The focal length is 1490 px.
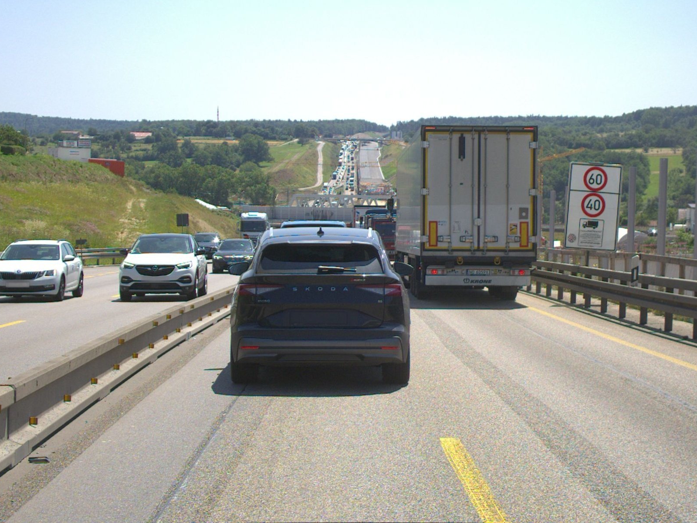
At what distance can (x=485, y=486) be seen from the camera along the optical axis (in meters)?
9.14

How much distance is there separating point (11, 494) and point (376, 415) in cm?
448

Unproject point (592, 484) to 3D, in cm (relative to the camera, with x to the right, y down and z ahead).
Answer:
(153, 139, 935)

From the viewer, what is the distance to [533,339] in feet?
72.7

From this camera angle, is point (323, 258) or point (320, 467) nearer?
point (320, 467)

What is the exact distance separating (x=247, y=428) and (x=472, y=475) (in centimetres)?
270

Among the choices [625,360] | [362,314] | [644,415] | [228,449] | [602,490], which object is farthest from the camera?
[625,360]

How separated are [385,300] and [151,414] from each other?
8.60 feet

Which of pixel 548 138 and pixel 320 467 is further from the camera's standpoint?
pixel 548 138

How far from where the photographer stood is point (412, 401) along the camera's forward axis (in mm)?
13932

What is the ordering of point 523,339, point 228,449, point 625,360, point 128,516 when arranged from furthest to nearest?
point 523,339 > point 625,360 > point 228,449 > point 128,516

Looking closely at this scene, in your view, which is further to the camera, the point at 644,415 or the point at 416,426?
the point at 644,415

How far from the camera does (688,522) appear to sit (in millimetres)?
8076

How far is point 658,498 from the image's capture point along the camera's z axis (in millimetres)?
8820

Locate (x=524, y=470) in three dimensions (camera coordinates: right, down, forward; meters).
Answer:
(1.15, 1.36, 9.79)

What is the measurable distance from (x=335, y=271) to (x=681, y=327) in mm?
12034

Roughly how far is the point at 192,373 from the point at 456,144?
17473mm

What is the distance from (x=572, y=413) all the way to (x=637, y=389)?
234cm

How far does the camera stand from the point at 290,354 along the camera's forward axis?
14.0 m

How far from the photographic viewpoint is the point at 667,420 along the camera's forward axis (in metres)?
12.6

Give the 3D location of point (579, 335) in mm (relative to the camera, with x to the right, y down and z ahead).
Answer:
(3630, 1157, 23464)

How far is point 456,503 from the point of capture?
850 centimetres

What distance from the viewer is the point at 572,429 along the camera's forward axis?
1199cm
